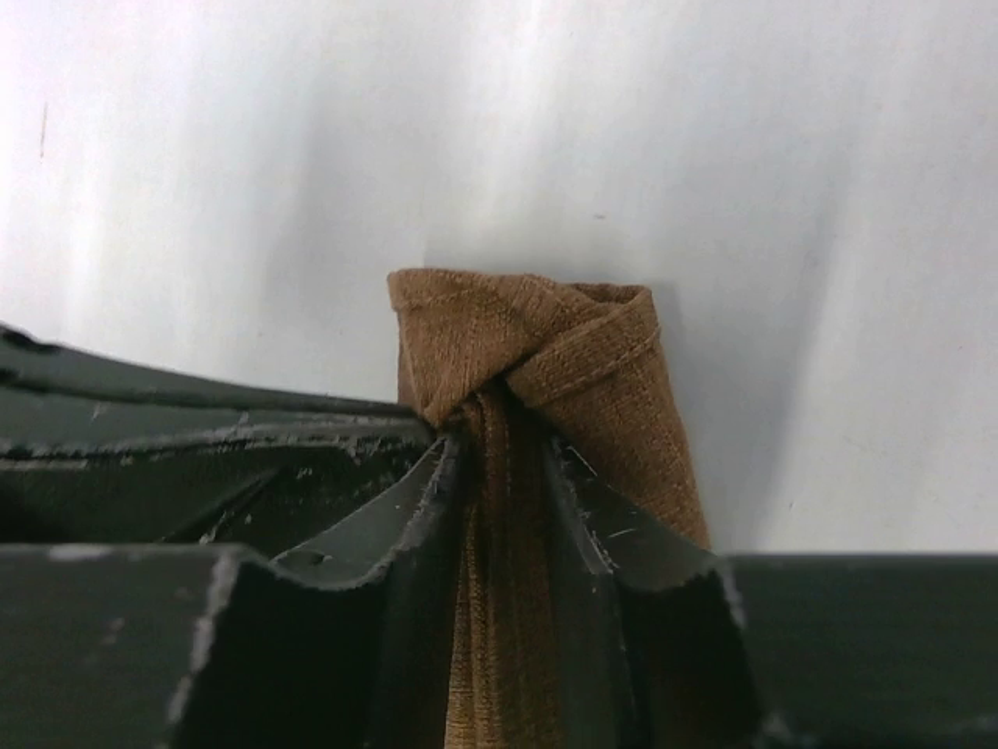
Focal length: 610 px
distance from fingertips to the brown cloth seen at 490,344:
1.0 in
